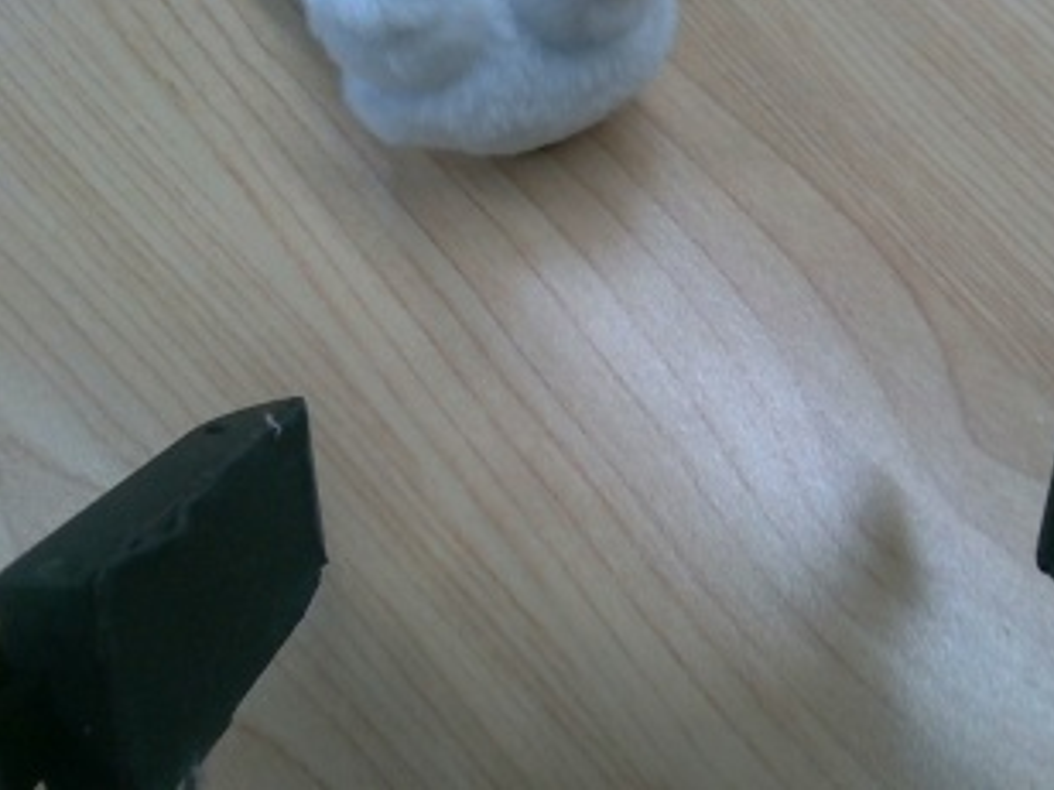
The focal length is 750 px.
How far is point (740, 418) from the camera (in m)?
0.123
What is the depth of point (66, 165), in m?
0.134
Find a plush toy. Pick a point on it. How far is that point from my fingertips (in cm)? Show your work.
Where the fingertips would meet: pixel (670, 422), depth: about 11.2 cm
Plush toy: pixel (487, 59), depth: about 10.1 cm
Forward = object depth - fingertip depth = 10.1 - 11.2 = -1.1 cm
Right of the fingertips: about -2.6 cm
Down from the fingertips: about -5.0 cm
Distance = sqrt(forward^2 + right^2 + down^2) = sqrt((-1.1)^2 + (-2.6)^2 + (-5.0)^2) = 5.7 cm
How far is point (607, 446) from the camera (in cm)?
12.2
